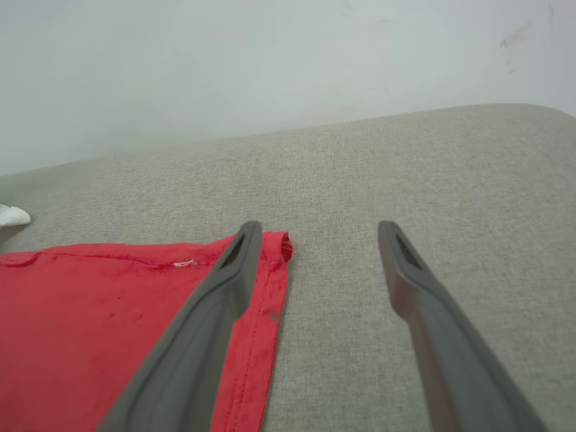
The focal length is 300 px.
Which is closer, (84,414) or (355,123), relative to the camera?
(84,414)

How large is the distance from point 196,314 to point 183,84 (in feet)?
1.77

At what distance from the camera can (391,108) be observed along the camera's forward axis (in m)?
0.52

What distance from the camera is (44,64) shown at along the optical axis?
515 millimetres

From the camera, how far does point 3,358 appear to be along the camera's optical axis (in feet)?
0.65

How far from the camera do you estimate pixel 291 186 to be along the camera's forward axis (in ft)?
0.89

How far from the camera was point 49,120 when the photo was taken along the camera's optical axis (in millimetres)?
589

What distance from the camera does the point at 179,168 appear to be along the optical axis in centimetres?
34.3

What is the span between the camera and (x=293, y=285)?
0.627 feet

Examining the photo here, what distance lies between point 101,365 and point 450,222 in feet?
0.80

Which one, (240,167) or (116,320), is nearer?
(116,320)

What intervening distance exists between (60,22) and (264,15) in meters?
0.32

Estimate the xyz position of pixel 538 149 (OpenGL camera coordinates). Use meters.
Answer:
(0.236, 0.063, -0.250)

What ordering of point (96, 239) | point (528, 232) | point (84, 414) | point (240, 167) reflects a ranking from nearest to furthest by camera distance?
point (84, 414) < point (528, 232) < point (96, 239) < point (240, 167)

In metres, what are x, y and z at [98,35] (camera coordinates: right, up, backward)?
(-0.302, 0.288, -0.478)

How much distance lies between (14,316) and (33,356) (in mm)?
48

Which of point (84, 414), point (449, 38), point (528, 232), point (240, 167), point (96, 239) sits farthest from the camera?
point (449, 38)

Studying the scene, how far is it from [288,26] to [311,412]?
496 millimetres

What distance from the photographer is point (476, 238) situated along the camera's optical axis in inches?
7.49

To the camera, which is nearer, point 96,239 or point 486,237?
point 486,237

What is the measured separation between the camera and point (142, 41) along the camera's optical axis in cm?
48.0

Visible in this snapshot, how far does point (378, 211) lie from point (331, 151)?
10.7 centimetres

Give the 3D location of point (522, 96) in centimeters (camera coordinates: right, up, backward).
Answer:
(42.2, 21.7, -47.9)
